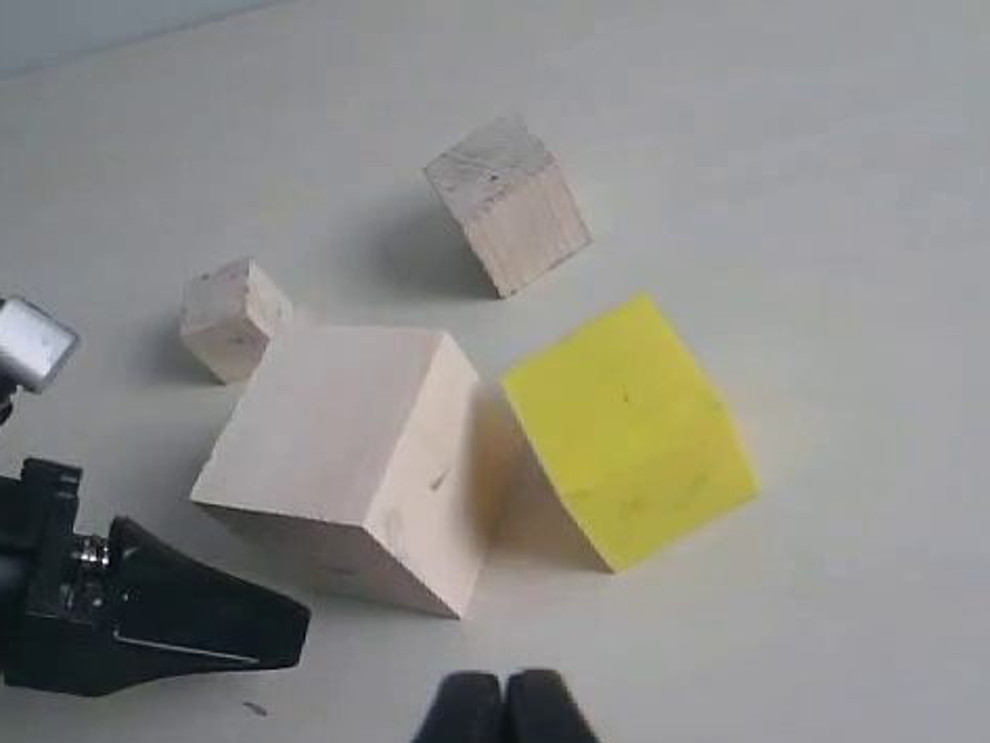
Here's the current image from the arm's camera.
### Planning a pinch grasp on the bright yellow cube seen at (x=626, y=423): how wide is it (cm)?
Looks like 6 cm.

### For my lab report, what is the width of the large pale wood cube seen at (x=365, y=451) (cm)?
Looks like 11 cm.

